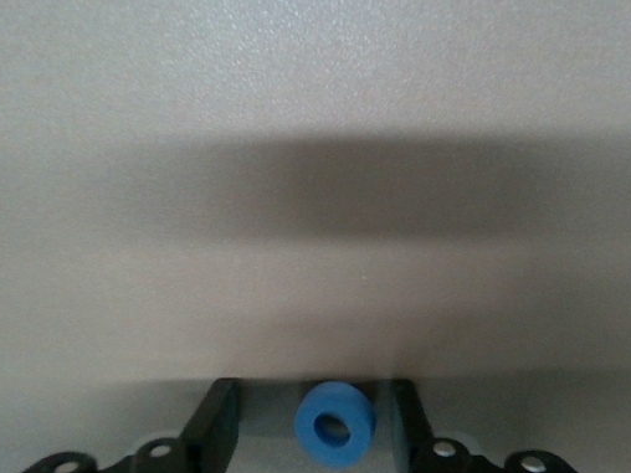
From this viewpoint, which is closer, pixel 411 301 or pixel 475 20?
pixel 475 20

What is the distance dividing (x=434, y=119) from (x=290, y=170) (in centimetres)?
4.3

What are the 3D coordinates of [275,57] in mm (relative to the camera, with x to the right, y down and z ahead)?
(-11, -48, 130)

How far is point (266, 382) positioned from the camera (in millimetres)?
157

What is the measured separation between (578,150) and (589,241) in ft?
0.090

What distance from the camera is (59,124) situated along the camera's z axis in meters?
0.139

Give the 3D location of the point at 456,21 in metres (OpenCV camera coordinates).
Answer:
(0.037, -0.057, 0.124)

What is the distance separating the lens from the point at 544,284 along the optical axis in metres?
0.142

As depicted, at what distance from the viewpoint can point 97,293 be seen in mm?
153

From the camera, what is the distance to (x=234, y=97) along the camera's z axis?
0.133 metres

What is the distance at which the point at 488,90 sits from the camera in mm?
128

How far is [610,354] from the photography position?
147 mm

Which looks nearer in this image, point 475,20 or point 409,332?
point 475,20

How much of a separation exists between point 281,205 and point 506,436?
0.106 metres

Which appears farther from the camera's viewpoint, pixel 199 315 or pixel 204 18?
pixel 199 315

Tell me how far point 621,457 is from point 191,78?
7.15 inches

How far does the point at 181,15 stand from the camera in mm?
128

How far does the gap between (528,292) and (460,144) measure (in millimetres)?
50

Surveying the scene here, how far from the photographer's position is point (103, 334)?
0.513 ft

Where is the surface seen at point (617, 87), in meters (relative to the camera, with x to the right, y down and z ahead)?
(0.082, -0.041, 0.125)
